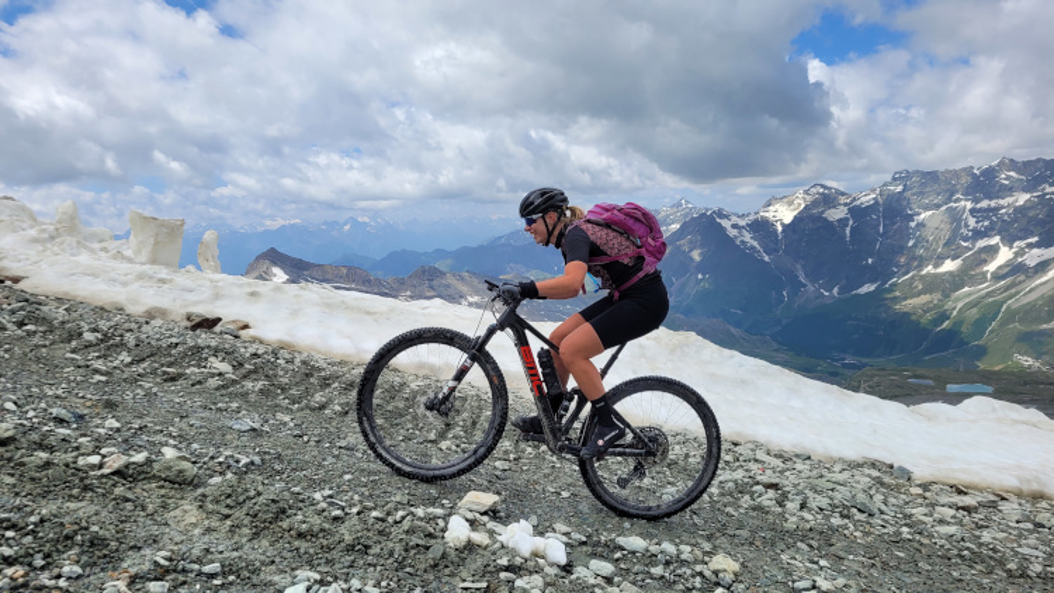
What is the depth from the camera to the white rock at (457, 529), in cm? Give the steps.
Edges: (457, 514), (457, 548)
True size across the view ≈ 30.9 cm
Size in the image = 548 - 514 = 34 px
Focal length ≈ 540 px
Depth = focal length × true size / size in the image = 540 × 30.9 / 34 = 490.8 cm
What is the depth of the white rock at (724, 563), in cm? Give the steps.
Edges: (707, 563), (740, 566)
True size across the view ≈ 32.3 cm
Size in the image = √((740 - 707)² + (566 - 563)²) = 33 px
Depth = focal length × true size / size in the image = 540 × 32.3 / 33 = 528.5 cm
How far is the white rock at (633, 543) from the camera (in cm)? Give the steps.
Edges: (615, 543), (648, 543)
True size across the view ≈ 33.5 cm
Size in the image = 648 - 615 = 33 px
Depth = focal length × true size / size in the image = 540 × 33.5 / 33 = 548.2 cm
